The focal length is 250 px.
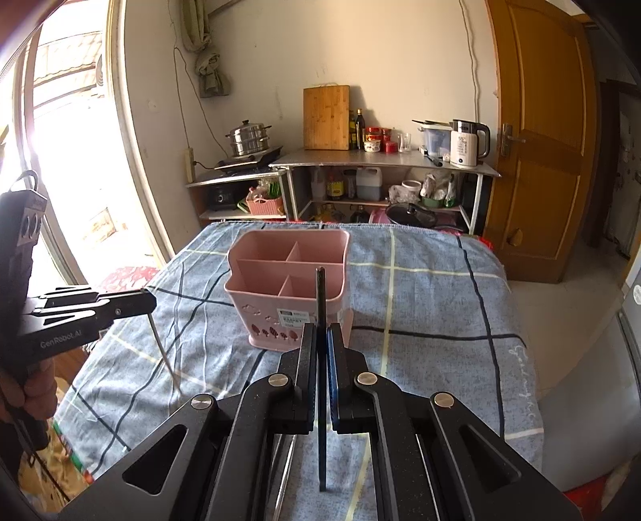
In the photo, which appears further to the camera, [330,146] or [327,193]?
[327,193]

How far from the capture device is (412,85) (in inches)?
43.97

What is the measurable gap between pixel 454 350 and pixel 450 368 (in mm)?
33

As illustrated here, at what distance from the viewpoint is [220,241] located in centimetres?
61.8

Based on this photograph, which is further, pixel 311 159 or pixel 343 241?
pixel 311 159

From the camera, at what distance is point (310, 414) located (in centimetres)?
6.5

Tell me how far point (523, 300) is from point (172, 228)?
230.8 centimetres

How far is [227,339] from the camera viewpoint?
352mm

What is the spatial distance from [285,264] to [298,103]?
5.086 ft

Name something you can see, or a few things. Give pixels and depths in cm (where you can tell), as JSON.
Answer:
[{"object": "metal shelf", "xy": [381, 164], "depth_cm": 107.6}, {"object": "black chopstick", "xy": [321, 297]}, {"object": "wooden door", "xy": [541, 140]}, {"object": "kettle", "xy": [467, 142], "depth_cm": 87.9}]

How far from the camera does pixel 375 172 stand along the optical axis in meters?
1.407

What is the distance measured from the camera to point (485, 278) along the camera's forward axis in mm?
395

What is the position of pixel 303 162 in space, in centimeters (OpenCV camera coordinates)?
(-8.2, -56.4, 121.4)

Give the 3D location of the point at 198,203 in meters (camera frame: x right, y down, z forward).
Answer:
(-0.845, -0.458, 1.540)

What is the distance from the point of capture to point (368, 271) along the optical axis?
45.3 centimetres

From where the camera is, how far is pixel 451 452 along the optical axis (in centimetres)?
4.1

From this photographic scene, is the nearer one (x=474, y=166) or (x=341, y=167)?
(x=474, y=166)

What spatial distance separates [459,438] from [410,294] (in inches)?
14.39
